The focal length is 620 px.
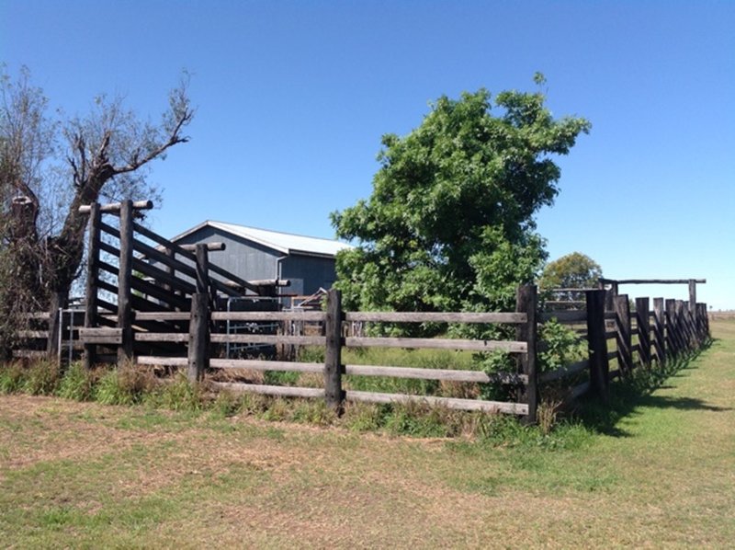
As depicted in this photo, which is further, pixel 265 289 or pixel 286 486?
pixel 265 289

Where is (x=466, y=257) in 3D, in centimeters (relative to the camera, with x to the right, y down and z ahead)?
(157, -28, 992)

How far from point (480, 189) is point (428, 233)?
112 cm

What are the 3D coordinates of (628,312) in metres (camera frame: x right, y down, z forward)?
(5.86, 0.83, 14.01)

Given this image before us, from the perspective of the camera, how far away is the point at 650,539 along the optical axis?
15.5 feet

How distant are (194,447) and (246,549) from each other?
324 centimetres

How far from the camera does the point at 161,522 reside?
4.99 meters

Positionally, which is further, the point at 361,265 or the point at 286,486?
the point at 361,265

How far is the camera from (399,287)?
10617mm

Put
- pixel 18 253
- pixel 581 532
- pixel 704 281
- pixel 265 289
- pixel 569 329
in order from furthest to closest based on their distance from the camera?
1. pixel 704 281
2. pixel 265 289
3. pixel 18 253
4. pixel 569 329
5. pixel 581 532

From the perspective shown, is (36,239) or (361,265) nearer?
(361,265)

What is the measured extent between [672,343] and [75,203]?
55.8 ft

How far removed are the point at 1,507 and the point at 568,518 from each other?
15.6 ft

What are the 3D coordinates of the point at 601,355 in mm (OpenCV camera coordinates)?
(3945, 1356, 10539)

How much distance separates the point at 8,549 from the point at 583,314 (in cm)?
887

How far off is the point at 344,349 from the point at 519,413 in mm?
10826

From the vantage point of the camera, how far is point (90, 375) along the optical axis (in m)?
10.9

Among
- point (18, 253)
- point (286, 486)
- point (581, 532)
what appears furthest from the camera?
point (18, 253)

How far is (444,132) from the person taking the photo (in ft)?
36.1

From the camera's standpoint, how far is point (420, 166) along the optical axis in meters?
10.8

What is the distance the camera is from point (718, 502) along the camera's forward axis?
219 inches

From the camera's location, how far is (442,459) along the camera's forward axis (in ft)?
23.0

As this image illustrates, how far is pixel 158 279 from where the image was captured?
13.2 metres
